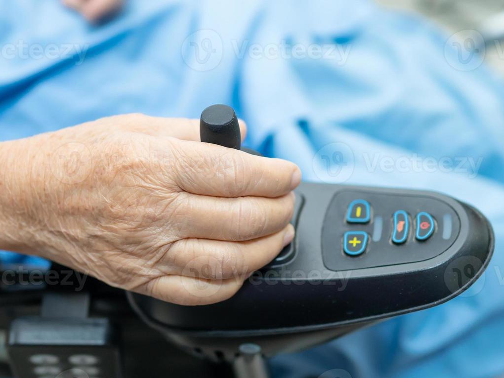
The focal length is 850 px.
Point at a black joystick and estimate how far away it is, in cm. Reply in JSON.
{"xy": [222, 128], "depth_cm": 31.5}
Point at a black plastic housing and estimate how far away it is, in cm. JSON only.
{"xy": [325, 290], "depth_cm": 33.1}
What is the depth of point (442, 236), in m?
0.33
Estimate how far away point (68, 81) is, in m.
0.44
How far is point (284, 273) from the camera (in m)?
0.34
